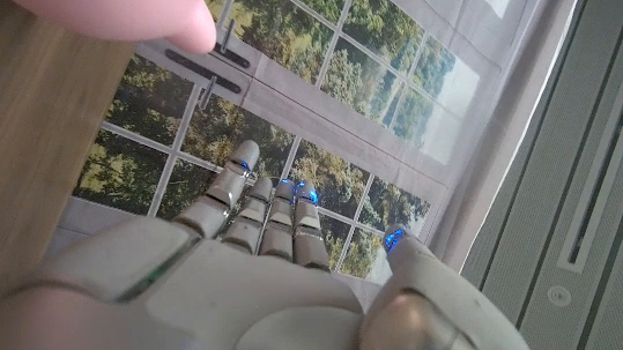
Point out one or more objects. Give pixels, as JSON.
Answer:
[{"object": "piggy bank", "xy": [119, 8]}]

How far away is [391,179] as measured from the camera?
2.038 ft

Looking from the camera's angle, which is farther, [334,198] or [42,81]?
[334,198]

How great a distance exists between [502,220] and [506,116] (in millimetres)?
690

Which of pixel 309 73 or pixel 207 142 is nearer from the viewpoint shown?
pixel 207 142

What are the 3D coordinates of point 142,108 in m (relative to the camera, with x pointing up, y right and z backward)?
(0.099, -0.275, -0.439)

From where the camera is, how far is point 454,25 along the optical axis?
2.087 feet

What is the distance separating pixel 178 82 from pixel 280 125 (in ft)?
0.602

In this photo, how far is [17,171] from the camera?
27.1 centimetres

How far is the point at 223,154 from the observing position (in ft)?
1.598

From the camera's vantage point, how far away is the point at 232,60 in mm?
481

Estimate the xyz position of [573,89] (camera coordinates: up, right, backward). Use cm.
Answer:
(34.9, 117.1, -114.9)

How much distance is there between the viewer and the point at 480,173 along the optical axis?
696mm

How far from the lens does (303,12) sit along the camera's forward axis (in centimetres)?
52.0

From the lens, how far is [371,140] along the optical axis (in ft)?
1.948

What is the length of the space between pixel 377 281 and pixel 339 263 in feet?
0.411

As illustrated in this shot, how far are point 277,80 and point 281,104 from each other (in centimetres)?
4.1
